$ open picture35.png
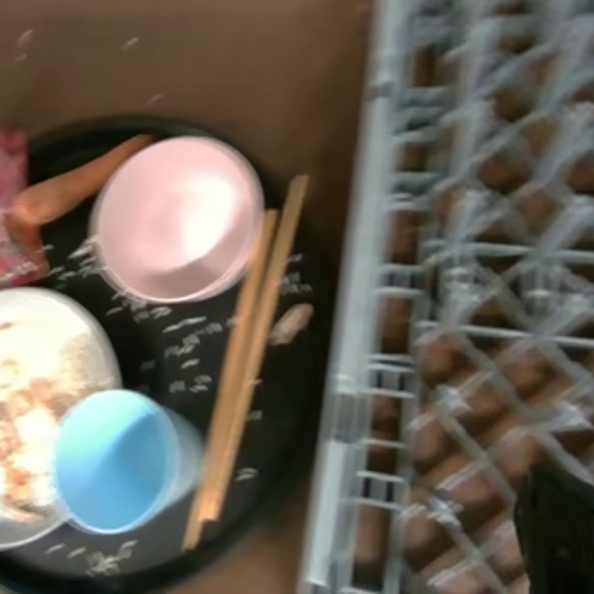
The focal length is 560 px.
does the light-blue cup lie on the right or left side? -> Left.
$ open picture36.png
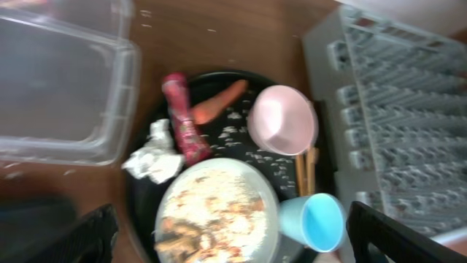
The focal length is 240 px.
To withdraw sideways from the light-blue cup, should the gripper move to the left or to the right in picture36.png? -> Left.
